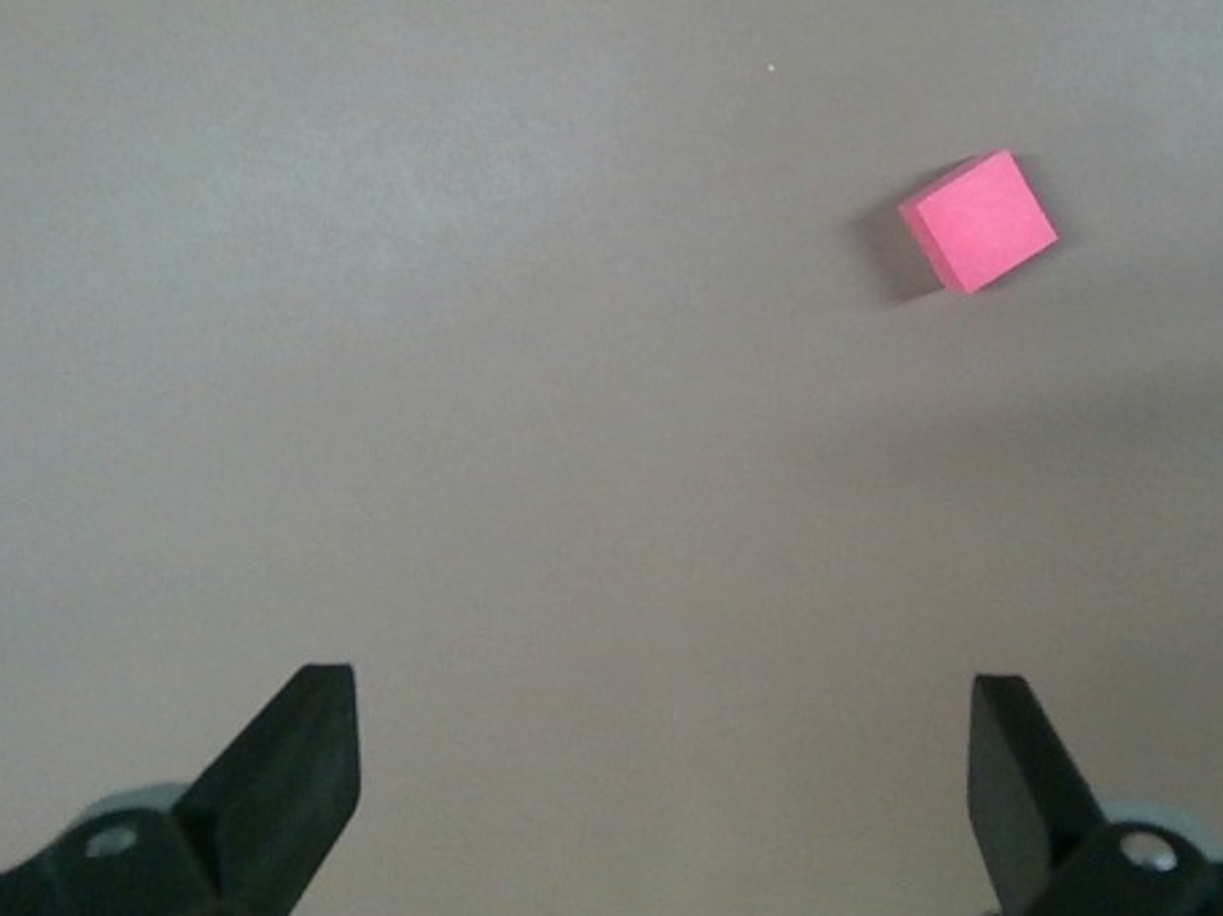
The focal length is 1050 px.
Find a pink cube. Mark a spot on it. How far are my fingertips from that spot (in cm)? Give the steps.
Where the fingertips would meet: at (664, 732), depth ~ 16.4 cm
Pink cube: at (976, 219), depth ~ 57.9 cm
Ahead = object depth - fingertip depth = 57.9 - 16.4 = 41.5 cm
Right of the fingertips ~ 14.7 cm
Down from the fingertips ~ -12.8 cm
Straight-line distance = sqrt(ahead**2 + right**2 + down**2) = sqrt(41.5**2 + 14.7**2 + (-12.8)**2) = 45.8 cm
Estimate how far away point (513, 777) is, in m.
0.680
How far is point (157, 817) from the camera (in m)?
0.109
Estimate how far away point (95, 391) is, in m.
0.649
